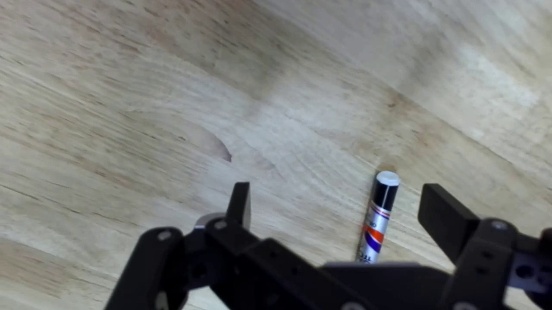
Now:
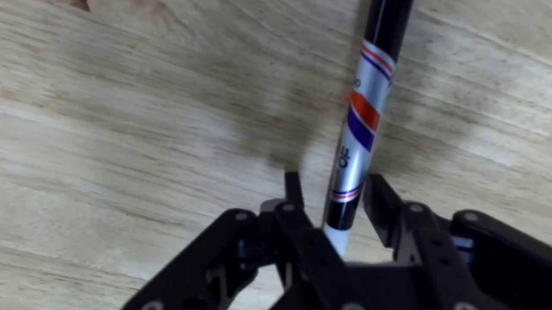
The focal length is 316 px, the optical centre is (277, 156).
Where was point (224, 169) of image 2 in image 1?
hidden
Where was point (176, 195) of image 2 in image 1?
hidden
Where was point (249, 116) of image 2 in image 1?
[304, 224]
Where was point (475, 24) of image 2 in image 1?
hidden
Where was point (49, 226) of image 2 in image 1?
hidden
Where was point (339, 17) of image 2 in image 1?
[367, 184]
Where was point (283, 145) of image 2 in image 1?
[319, 241]
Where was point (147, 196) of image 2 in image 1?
hidden
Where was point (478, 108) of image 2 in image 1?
hidden
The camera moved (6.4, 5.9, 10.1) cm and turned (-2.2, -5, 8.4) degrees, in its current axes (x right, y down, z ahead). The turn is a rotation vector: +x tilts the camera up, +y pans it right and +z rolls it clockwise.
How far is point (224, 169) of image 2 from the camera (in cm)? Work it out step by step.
Same point in image 1: hidden, so can't triangulate
Estimated depth ≈ 16.8 cm
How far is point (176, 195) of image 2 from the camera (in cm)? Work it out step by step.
Same point in image 1: hidden, so can't triangulate
Estimated depth ≈ 17.6 cm
